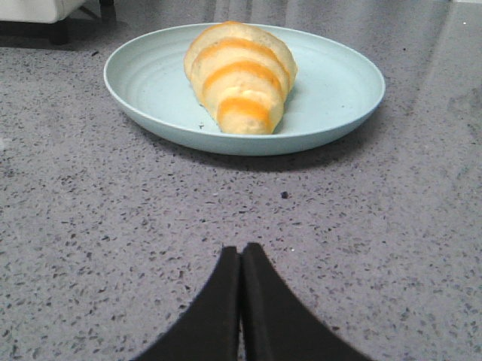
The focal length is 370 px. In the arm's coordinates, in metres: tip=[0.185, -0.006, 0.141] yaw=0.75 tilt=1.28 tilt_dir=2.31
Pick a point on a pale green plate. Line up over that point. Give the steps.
Pale green plate: pixel (339, 89)
Going straight down, the gripper lands at: (244, 336)
Gap right in the image ≈ 0.082 m
Gap up in the image ≈ 0.204 m
Image right, in the arm's axes = (cos(yaw), sin(yaw)) = (cos(0.75), sin(0.75)) = (0.732, 0.682)
Image up, in the arm's axes = (-sin(yaw), cos(yaw)) = (-0.682, 0.732)
Move = gap right × image right + gap up × image up = 0.082 × (0.732, 0.682) + 0.204 × (-0.682, 0.732) = (-0.079, 0.205) m
Target = tip + move = (0.185, -0.006) + (-0.079, 0.205) = (0.106, 0.199) m
Distance to move = √((-0.079)² + 0.205²) = 0.220 m
Lined up already (within 0.02 m)? 0.220 ≥ 0.02, so no
